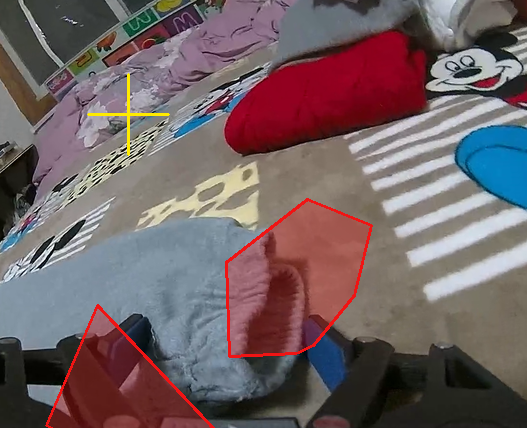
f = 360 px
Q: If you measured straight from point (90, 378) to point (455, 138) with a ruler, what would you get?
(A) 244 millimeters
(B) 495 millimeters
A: A
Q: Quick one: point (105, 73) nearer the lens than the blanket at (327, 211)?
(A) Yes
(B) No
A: B
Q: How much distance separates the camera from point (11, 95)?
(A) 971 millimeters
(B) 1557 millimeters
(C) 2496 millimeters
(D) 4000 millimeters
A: B
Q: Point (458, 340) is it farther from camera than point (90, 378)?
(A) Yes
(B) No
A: A
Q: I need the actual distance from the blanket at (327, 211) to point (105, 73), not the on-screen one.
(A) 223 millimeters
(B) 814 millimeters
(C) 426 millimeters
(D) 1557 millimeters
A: D
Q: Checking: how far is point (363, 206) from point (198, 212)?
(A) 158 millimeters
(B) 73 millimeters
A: A
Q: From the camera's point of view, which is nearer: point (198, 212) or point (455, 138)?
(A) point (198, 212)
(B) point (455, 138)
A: B
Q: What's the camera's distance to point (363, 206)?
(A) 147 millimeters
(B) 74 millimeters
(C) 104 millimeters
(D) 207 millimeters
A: D
